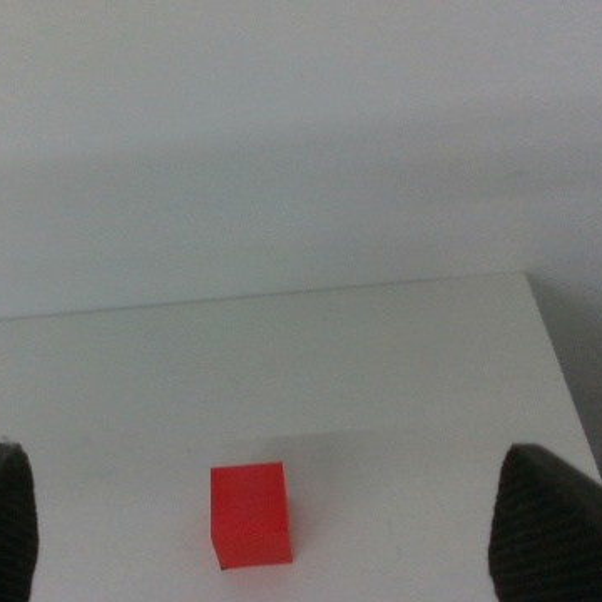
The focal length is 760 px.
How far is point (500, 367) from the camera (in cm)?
60.6
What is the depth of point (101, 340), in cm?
66.2
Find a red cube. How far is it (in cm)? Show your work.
Pixel: (249, 515)
Endpoints: (243, 466), (253, 564)
Apparent size = √((253 − 243)² + (564 − 466)²) = 99 px
Actual size ≈ 6.5 cm
Distance = focal length × actual size / apparent size = 760 × 6.5 / 99 = 49.9 cm
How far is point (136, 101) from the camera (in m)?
0.522
